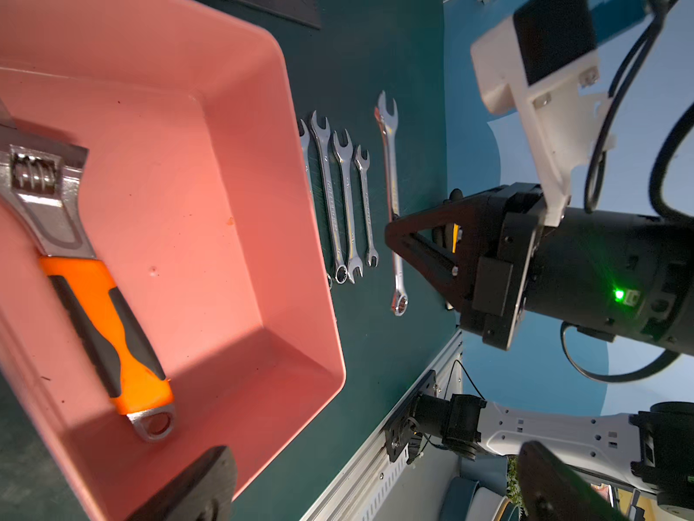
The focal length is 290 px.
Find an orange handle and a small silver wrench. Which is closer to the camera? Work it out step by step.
Orange handle: at (121, 353), depth ≈ 17.0 cm
Small silver wrench: at (361, 161), depth ≈ 37.4 cm
Compare the depths: 17.0 < 37.4
Closer: orange handle
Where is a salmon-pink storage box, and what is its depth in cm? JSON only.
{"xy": [155, 82], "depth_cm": 18.2}
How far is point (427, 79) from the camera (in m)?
0.52
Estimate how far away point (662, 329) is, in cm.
12.5
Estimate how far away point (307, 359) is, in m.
0.26
